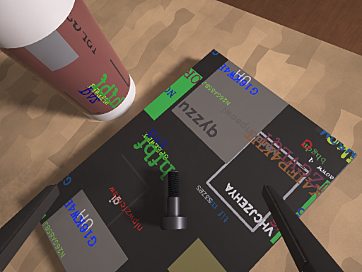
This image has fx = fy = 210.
Query: I'm wondering how far the bolt at pixel [173, 205] is from the spot at [10, 153].
A. 6 centimeters B. 13 centimeters C. 9 centimeters D. 19 centimeters
Result: D.
Query: How far back from the lens is the spot at [10, 153]?
A. 23 centimeters B. 40 centimeters
Result: A.
Query: The book at pixel [217, 176] — depth?
A. 17 centimeters B. 5 centimeters C. 9 centimeters
Result: A.
Query: How far away does the bolt at pixel [173, 205] sit from the point where this was shot?
A. 4 centimeters B. 15 centimeters C. 7 centimeters D. 32 centimeters
Result: B.
Query: Let me know the depth of the bottle at pixel [67, 54].
A. 8 centimeters B. 5 centimeters C. 14 centimeters
Result: C.
Query: For this image, is the spot at [263, 60] less than 10 centimeters away from the camera?
A. No B. Yes
Result: A.
